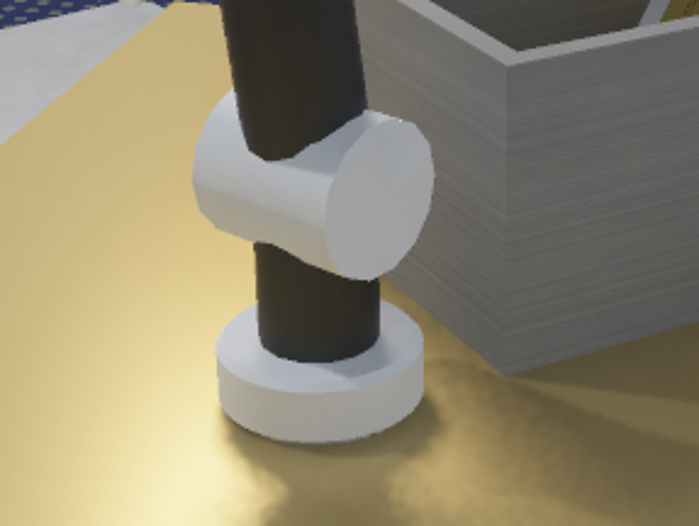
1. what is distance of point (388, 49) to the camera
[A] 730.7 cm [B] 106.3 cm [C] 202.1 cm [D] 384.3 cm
B
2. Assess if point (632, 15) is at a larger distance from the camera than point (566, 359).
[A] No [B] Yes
B
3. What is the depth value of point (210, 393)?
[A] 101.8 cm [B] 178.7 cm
A
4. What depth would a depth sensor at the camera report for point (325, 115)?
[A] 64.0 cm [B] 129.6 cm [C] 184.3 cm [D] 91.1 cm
D
